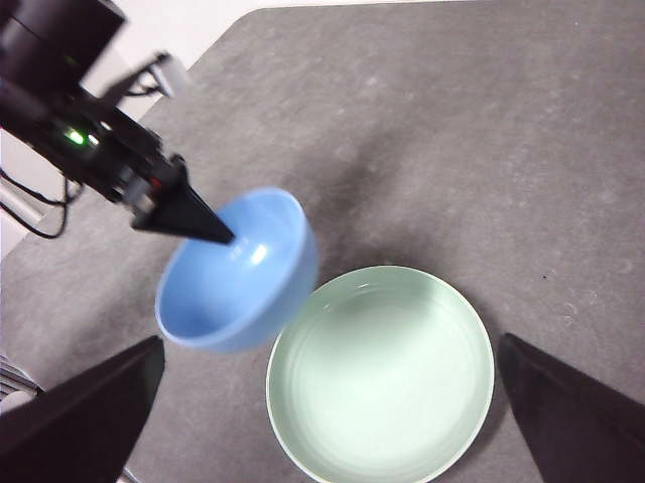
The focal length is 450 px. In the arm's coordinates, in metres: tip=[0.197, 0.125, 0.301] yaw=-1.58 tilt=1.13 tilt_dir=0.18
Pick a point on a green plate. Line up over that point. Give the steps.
Green plate: at (379, 376)
Where the gripper would land: below the image
Gap right in the image: about -0.059 m
Gap up in the image: about 0.116 m
Image right, in the arm's axes = (cos(yaw), sin(yaw)) = (cos(-1.58), sin(-1.58)) = (-0.009, -1.000)
Image up, in the arm's axes = (-sin(yaw), cos(yaw)) = (1.000, -0.009)
Move = gap right * image right + gap up * image up = -0.059 * (-0.009, -1.000) + 0.116 * (1.000, -0.009) = (0.117, 0.058) m
New position = tip + move = (0.197, 0.125) + (0.117, 0.058) = (0.314, 0.183) m
Distance to move = sqrt(0.117^2 + 0.058^2) = 0.131 m
Lined up before moving (within 0.02 m)? 0.131 >= 0.02, so no
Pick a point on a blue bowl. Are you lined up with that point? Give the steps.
Blue bowl: at (227, 297)
Where the gripper would land: below the image
Gap right in the image: about -0.175 m
Gap up in the image: about 0.176 m
Image right, in the arm's axes = (cos(yaw), sin(yaw)) = (cos(-1.58), sin(-1.58)) = (-0.009, -1.000)
Image up, in the arm's axes = (-sin(yaw), cos(yaw)) = (1.000, -0.009)
Move = gap right * image right + gap up * image up = -0.175 * (-0.009, -1.000) + 0.176 * (1.000, -0.009) = (0.178, 0.173) m
New position = tip + move = (0.197, 0.125) + (0.178, 0.173) = (0.375, 0.298) m
Distance to move = sqrt(0.178^2 + 0.173^2) = 0.248 m
Lined up (within 0.02 m)? 0.248 >= 0.02, so no
